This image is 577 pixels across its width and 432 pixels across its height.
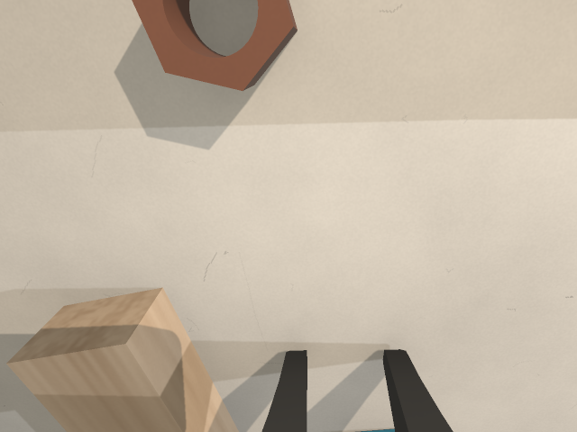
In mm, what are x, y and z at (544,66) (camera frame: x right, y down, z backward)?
(56, -33, -70)

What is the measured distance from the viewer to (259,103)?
0.260 feet

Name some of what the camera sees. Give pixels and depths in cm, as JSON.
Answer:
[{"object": "block", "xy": [121, 369], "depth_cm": 9.0}, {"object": "nut", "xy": [190, 49], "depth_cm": 6.3}]

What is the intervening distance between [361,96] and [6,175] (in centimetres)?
9.3

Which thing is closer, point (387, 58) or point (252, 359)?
point (387, 58)

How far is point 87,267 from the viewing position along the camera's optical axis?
10.5cm

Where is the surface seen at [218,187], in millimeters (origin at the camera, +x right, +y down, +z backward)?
(-18, -7, -90)

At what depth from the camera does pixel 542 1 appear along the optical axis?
0.214 feet

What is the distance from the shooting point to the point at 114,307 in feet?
0.338

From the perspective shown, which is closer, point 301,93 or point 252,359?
point 301,93

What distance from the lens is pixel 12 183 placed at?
0.094m

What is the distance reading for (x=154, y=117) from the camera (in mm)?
83

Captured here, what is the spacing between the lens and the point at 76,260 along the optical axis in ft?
0.340

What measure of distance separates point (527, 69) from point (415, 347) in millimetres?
86

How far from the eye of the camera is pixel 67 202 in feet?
0.312

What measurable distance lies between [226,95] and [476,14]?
0.185 ft
